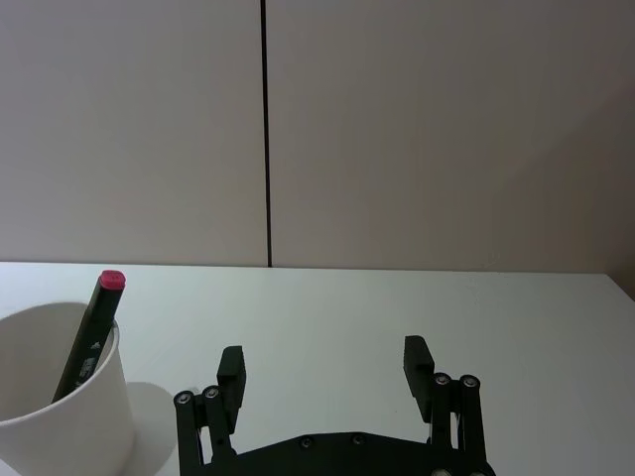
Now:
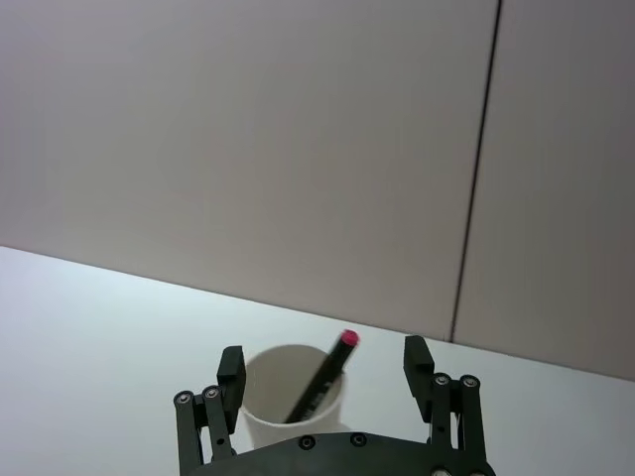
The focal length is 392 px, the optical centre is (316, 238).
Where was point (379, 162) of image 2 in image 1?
[196, 79]
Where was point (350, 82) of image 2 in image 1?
out of view
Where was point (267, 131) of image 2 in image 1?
[38, 40]
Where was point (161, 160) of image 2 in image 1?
out of view
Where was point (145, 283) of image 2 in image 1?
out of view
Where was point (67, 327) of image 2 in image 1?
out of view
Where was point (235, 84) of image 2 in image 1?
out of view
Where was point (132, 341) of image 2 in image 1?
out of view
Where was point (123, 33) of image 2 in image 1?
out of view
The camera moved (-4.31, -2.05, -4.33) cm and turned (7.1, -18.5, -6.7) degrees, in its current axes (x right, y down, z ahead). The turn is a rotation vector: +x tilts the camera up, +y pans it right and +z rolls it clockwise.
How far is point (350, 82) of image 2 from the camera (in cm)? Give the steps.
In image 1: out of view, so can't triangulate
Depth ≈ 39.5 cm
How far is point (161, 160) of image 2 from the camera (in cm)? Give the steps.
In image 1: out of view, so can't triangulate
Depth ≈ 52.0 cm
